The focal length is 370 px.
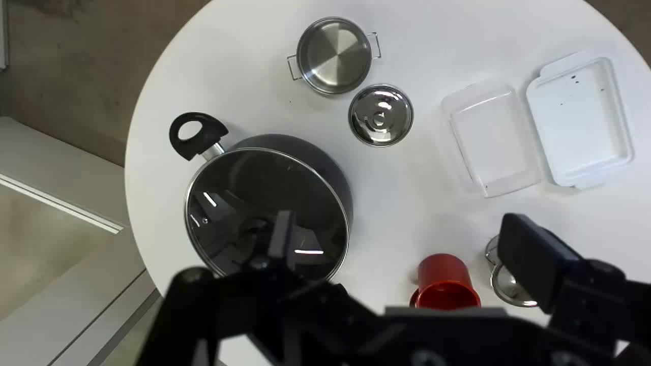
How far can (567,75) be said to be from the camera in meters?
0.474

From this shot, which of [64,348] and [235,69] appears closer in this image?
[235,69]

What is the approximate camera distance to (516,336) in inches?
3.53

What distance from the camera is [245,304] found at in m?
0.111

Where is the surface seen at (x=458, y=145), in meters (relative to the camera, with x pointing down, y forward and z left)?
(-0.057, 0.543, -0.192)

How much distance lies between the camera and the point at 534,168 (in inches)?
20.94

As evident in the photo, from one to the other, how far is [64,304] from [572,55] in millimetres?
1441

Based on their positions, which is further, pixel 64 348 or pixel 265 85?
pixel 64 348

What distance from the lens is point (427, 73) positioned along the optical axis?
20.19 inches

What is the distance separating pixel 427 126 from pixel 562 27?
199mm

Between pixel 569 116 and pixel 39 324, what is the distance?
1.397 meters

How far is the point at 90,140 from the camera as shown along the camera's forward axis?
1.597 meters

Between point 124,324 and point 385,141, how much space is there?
109.7 cm

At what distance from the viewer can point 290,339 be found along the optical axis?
0.098m

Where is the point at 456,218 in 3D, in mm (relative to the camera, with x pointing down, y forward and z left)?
(53, 590, -206)

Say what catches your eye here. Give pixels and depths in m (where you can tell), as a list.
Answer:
- clear plastic container [495,137]
- white tray [579,122]: 0.492 m

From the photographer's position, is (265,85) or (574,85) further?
(265,85)

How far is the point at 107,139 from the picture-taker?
1578 mm
